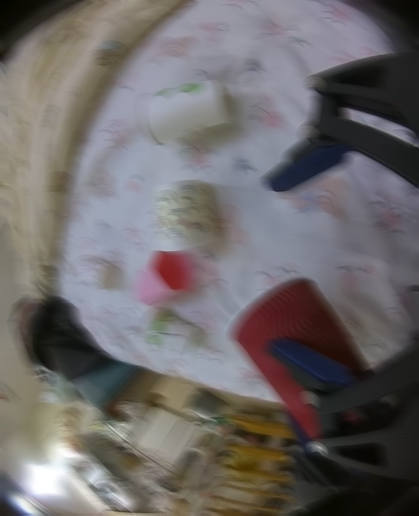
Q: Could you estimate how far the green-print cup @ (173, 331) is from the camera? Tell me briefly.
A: Roughly 0.303 m.
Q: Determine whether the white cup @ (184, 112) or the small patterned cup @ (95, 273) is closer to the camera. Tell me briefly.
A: The white cup is nearer the lens.
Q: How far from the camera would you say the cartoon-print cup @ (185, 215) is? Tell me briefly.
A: 0.193 m, roughly.
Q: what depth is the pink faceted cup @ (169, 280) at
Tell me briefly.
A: 0.248 m, roughly.
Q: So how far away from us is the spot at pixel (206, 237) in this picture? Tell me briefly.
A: Looks like 0.207 m.
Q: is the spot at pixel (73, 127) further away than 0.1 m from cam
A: yes
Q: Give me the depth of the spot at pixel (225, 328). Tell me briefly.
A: Maybe 0.301 m.
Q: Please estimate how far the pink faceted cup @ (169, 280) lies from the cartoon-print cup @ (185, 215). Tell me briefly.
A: Best guess: 0.092 m.
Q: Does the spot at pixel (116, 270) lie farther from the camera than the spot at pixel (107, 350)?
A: no
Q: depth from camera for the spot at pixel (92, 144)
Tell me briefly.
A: The camera is 0.252 m from the spot at pixel (92, 144).
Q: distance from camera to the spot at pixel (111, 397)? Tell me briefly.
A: That's 0.422 m.
